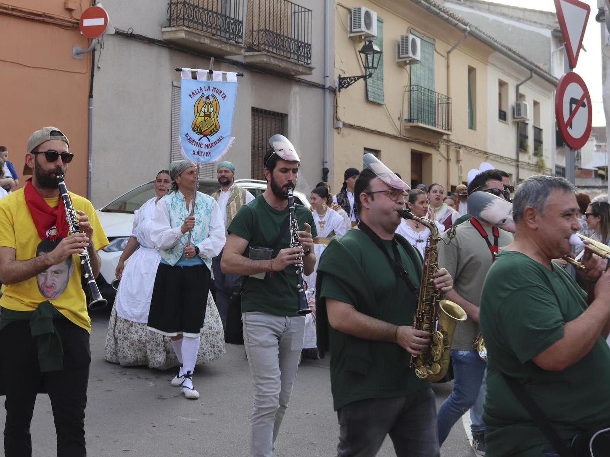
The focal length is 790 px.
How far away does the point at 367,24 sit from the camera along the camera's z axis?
19879mm

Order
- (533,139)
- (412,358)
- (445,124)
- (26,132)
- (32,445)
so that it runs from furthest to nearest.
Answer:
1. (533,139)
2. (445,124)
3. (26,132)
4. (32,445)
5. (412,358)

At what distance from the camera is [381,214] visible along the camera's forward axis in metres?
3.65

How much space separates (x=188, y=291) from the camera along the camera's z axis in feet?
22.7

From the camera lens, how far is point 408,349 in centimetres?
330

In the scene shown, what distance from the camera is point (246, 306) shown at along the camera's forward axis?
4899mm

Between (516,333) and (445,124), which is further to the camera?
(445,124)

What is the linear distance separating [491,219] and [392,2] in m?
18.5

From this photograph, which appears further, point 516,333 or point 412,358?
point 412,358

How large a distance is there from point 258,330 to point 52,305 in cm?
137

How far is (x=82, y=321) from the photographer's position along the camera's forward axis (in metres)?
4.00

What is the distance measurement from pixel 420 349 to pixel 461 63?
76.8ft

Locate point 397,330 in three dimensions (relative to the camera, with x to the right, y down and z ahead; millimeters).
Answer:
(400, 439, 3395)

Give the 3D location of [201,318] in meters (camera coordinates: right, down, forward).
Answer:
(-0.91, 0.79, 6.95)

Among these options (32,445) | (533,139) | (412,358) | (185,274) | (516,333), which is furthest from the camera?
(533,139)

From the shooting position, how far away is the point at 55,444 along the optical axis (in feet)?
17.9

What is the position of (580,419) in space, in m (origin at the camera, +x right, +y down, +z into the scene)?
(0.95, 0.66, 2.72)

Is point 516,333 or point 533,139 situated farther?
point 533,139

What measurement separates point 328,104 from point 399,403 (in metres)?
16.3

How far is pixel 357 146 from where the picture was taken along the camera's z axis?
20.4 metres

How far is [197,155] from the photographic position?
303 inches

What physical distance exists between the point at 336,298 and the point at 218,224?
3.66 metres

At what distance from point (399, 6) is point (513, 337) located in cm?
2022
